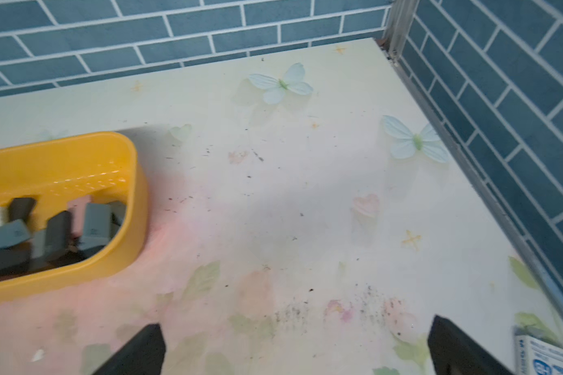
Query: How far would the fingers have to move in a straight line to touch the storage box seen at (x=57, y=171)? Use centimeters.
Result: 41.5 centimetres.
Query: Along the approach direction, how far must the gripper still advance to reach the dark grey eraser seen at (x=11, y=233)? Use centimeters.
Result: 18.9 centimetres.
Query: How far should the end effector advance along its axis to be level with the black eraser seen at (x=22, y=204)? Use centimeters.
Result: 23.0 centimetres.
Query: Say whether the dark grey eraser seen at (x=11, y=233) is left of the gripper. (yes/no)
Result: Yes.
